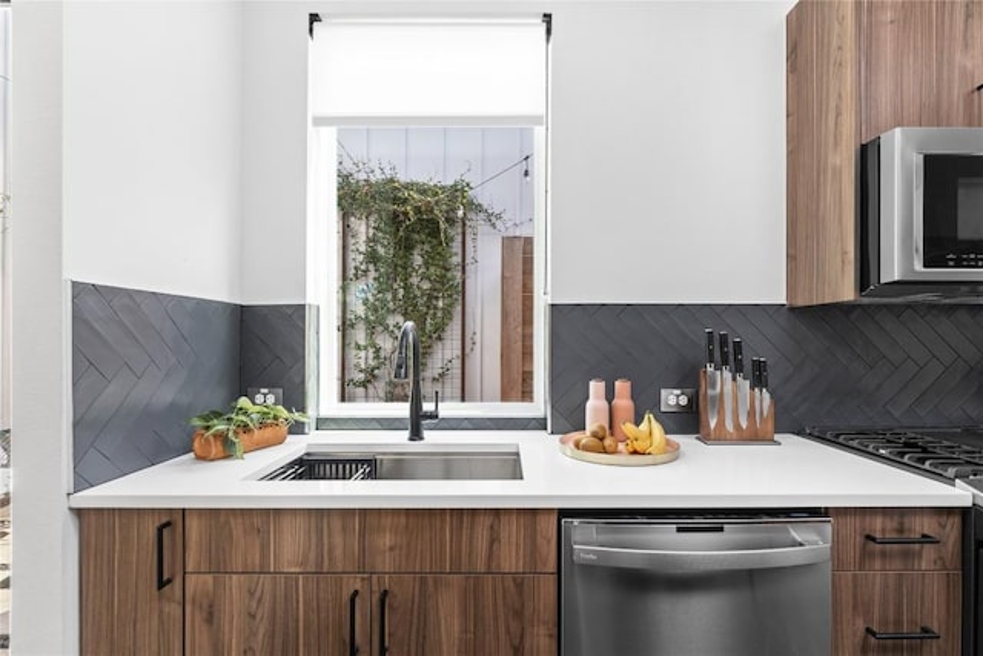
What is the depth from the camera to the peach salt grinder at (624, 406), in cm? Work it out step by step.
Edge pixels: (622, 378), (623, 440)
Actual size across the line of sight ≈ 20.3 cm
Apparent size = sqrt((623 - 622)^2 + (440 - 378)^2) = 62 px
Focal length ≈ 620 px
Distance = focal length * actual size / apparent size = 620 * 20.3 / 62 = 203.0 cm
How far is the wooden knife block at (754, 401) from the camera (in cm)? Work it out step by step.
Edge pixels: (699, 407), (775, 407)
Actual size across the line of sight ≈ 25.1 cm
Apparent size = 775 - 699 = 76 px
Distance = focal length * actual size / apparent size = 620 * 25.1 / 76 = 204.8 cm
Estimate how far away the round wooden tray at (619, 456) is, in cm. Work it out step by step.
Edge pixels: (558, 442), (680, 454)
Actual size across the line of sight ≈ 33.9 cm
Apparent size = sqrt((680 - 558)^2 + (454 - 442)^2) = 123 px
Distance = focal length * actual size / apparent size = 620 * 33.9 / 123 = 170.9 cm
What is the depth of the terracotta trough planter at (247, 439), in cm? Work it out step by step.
Edge pixels: (192, 445), (287, 438)
Actual size across the line of sight ≈ 28.6 cm
Apparent size = sqrt((287 - 192)^2 + (445 - 438)^2) = 95 px
Distance = focal length * actual size / apparent size = 620 * 28.6 / 95 = 186.7 cm
